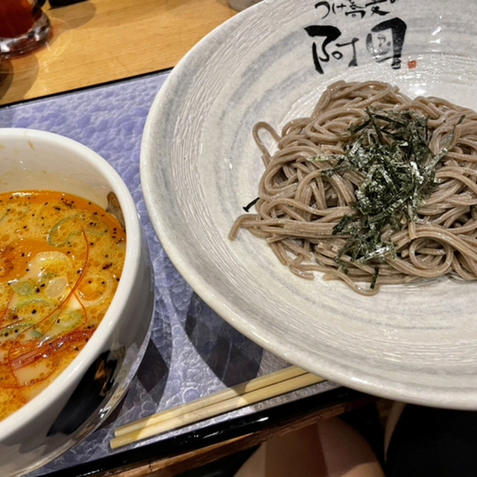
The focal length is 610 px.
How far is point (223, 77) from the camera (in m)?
0.47
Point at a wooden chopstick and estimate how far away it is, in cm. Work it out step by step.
Pixel: (216, 405)
Edges: (112, 439), (322, 378)
Size in pixels = √((322 - 112)² + (439 - 378)²) = 219 px
Real size ≈ 13.6 cm
Depth = focal length × real size / size in pixels = 610 × 13.6 / 219 = 37.9 cm
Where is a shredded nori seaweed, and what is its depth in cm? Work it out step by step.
Pixel: (384, 179)
Edges: (372, 287), (405, 111)
Size in pixels = √((405 - 372)² + (287 - 111)²) = 179 px
Real size ≈ 12.5 cm
Depth = focal length × real size / size in pixels = 610 × 12.5 / 179 = 42.6 cm
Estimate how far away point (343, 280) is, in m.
0.42
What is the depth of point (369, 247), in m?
0.42
